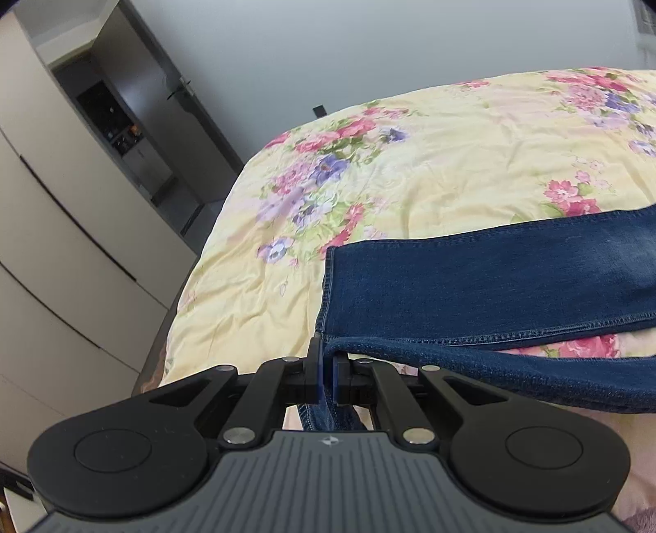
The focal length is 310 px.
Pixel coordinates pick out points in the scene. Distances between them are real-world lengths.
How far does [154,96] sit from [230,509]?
2.511 meters

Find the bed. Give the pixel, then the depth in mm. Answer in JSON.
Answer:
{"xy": [410, 172], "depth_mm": 534}

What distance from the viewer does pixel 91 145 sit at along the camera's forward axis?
1155mm

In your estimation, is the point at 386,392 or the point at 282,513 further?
the point at 386,392

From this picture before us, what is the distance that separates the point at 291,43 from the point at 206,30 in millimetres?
660

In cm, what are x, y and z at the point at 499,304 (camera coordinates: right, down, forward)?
(19.9, 3.6, 31.4)

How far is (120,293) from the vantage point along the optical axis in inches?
52.28

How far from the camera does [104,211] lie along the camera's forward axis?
126.2cm

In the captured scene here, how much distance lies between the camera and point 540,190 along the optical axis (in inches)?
15.27

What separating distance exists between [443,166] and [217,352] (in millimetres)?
507

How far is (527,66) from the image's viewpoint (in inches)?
48.35

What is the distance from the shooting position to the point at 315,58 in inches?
63.44

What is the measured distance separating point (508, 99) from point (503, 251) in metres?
0.519

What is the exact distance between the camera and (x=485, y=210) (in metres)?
0.414

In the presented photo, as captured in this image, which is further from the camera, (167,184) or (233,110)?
(167,184)

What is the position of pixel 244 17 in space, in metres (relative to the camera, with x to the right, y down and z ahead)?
(-0.549, -1.681, 1.421)

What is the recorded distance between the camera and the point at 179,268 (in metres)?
1.707

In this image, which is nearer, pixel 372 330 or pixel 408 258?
pixel 372 330
